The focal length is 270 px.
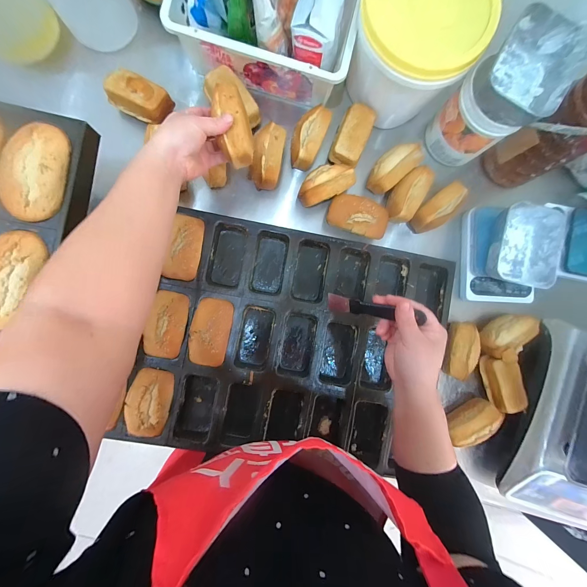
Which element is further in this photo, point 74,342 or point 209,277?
point 209,277

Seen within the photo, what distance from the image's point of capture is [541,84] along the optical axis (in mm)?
413

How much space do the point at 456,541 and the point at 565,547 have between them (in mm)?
1542

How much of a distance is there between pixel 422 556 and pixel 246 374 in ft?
1.05

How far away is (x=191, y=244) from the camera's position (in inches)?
17.47

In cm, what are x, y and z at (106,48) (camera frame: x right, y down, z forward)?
(-33.8, -44.3, 48.8)

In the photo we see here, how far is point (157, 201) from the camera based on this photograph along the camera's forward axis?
11.90 inches

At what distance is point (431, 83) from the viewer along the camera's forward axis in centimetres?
40.1

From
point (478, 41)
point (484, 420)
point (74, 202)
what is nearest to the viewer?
point (74, 202)

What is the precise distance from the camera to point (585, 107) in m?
0.37

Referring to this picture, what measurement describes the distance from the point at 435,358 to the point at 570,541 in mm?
1620

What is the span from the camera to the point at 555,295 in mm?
946

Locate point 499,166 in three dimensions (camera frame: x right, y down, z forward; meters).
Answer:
(0.396, -0.245, 0.519)

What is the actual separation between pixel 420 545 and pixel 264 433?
305 millimetres

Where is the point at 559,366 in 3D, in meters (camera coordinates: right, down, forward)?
(0.459, 0.125, 0.465)

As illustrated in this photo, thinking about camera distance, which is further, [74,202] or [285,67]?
[285,67]

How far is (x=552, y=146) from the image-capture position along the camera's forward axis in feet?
1.47

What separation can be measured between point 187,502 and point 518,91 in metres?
0.67

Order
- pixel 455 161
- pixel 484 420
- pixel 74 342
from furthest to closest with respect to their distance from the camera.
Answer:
pixel 455 161 > pixel 484 420 > pixel 74 342

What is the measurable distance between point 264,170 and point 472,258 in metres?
0.42

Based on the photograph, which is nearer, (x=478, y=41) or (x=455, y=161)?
(x=478, y=41)

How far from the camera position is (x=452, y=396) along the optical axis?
52.2 cm

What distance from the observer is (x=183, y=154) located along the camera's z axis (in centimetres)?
33.6
